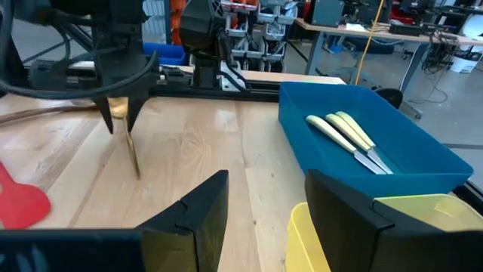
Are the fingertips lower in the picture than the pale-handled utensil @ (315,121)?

Yes.

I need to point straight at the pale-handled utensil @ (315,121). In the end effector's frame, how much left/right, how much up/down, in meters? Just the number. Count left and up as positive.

[-0.121, -0.072]

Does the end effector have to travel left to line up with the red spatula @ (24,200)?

Yes.

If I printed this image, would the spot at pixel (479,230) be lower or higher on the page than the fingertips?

Lower.

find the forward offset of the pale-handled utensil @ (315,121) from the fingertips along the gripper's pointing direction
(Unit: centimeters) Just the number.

32.7

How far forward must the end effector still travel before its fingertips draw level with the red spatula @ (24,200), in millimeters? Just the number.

122

